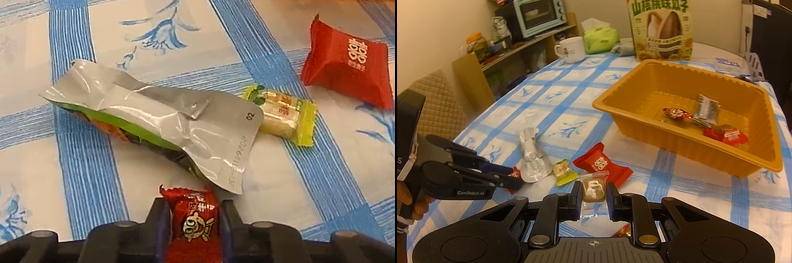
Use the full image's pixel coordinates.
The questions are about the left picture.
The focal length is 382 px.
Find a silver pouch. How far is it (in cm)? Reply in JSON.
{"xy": [154, 118], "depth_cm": 18.5}
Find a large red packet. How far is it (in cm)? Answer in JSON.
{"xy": [349, 67], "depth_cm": 20.9}
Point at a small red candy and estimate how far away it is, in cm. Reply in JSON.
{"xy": [194, 226], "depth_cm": 14.4}
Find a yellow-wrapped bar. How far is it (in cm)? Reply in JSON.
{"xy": [283, 114], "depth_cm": 20.2}
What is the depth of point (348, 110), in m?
0.22
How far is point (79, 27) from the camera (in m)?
0.25
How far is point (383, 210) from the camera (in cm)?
18.2
